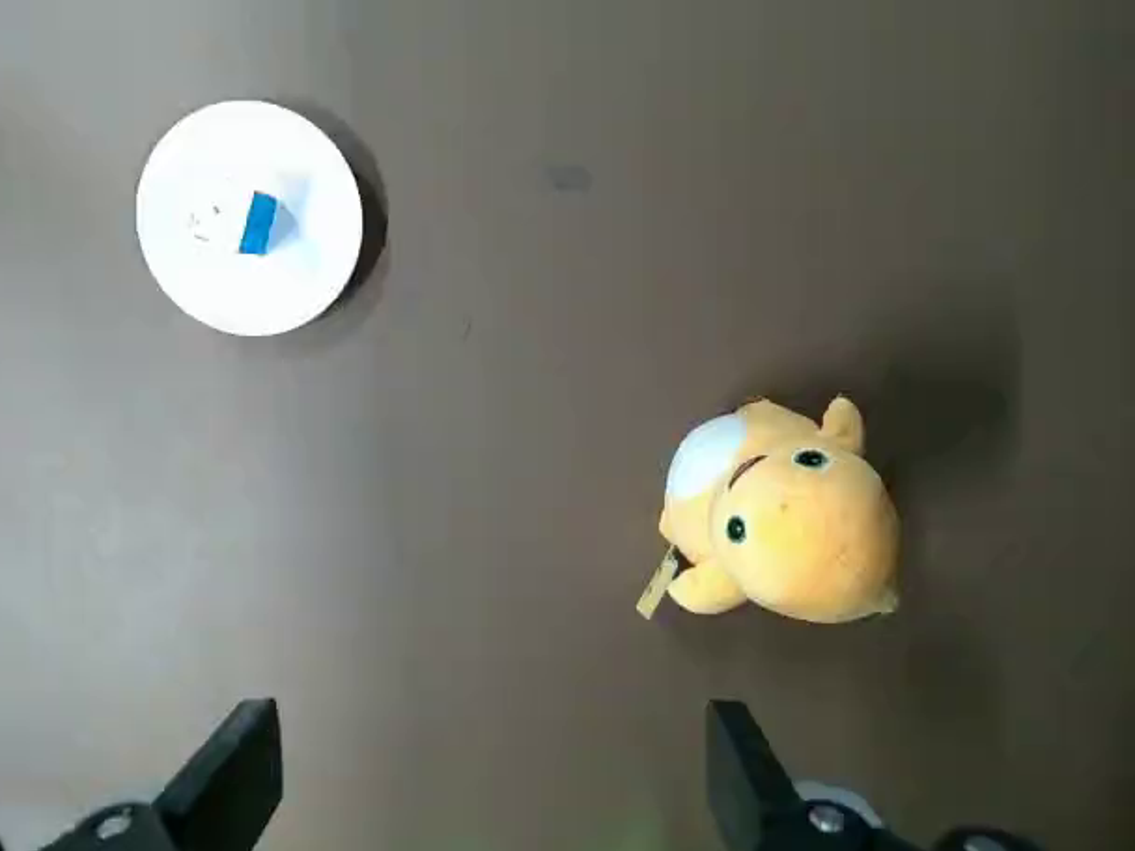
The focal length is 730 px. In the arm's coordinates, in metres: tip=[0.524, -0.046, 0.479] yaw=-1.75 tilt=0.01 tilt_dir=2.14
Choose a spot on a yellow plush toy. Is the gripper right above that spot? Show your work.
Yellow plush toy: pixel (781, 521)
Where the gripper would land: (536, 446)
Offset right in the image ≈ 0.144 m
Offset up in the image ≈ -0.020 m
Image right, in the arm's axes = (cos(yaw), sin(yaw)) = (cos(-1.75), sin(-1.75)) = (-0.178, -0.984)
Image up, in the arm's axes = (-sin(yaw), cos(yaw)) = (0.984, -0.178)
Move = offset right × image right + offset up × image up = 0.144 × (-0.178, -0.984) + (-0.020) × (0.984, -0.178) = (-0.045, -0.138) m
New position = tip + move = (0.524, -0.046) + (-0.045, -0.138) = (0.479, -0.184) m
Length of the move = √((-0.045)² + (-0.138)²) = 0.145 m
Lined up (within 0.02 m)? 0.145 ≥ 0.02, so no
